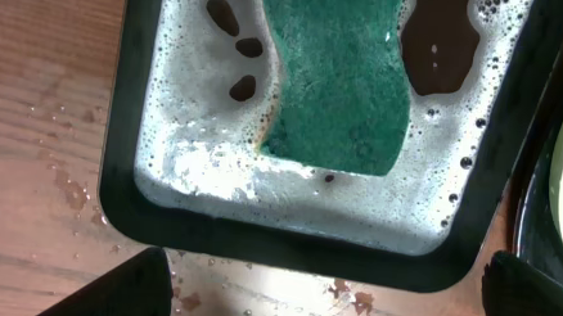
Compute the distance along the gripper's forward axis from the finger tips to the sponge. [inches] 5.4
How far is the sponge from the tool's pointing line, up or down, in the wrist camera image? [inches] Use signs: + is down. -0.7
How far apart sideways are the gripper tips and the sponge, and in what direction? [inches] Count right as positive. 0.2
